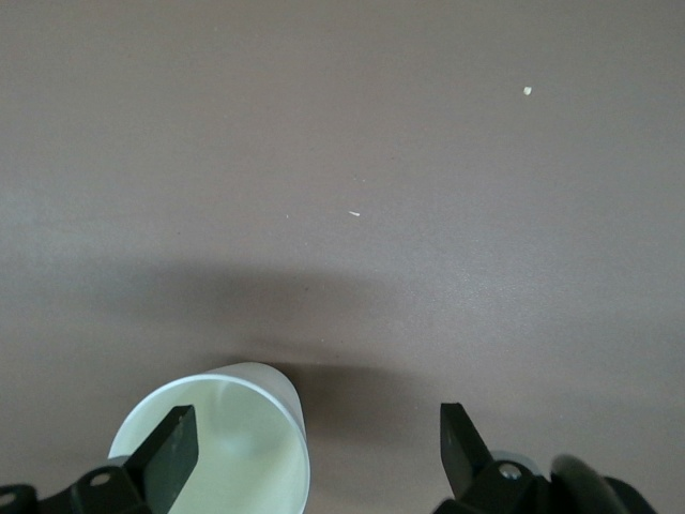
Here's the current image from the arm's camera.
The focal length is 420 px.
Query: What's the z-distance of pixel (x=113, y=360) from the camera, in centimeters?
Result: 23.6 cm
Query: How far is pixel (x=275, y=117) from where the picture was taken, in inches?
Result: 9.6 in
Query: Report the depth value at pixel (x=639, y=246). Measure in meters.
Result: 0.234 m
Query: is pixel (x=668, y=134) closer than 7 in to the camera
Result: no
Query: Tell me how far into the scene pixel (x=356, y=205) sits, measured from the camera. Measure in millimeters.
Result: 239 mm
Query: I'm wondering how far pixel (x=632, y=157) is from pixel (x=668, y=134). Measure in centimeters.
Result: 2.5 cm
